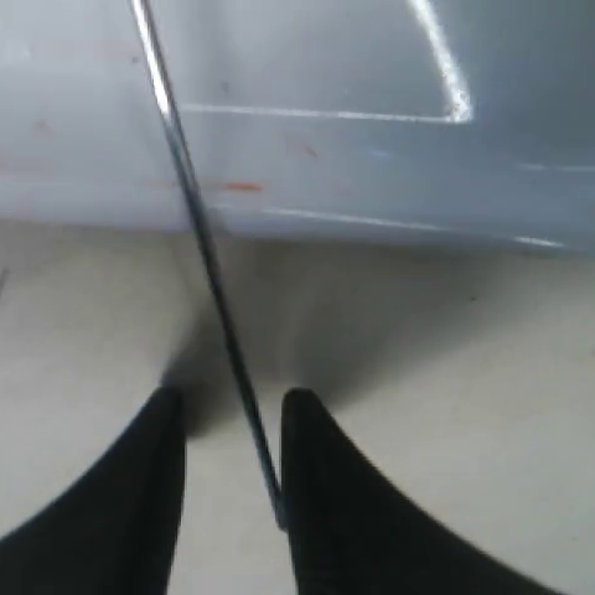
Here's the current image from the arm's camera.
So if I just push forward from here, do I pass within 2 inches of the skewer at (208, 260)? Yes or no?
yes

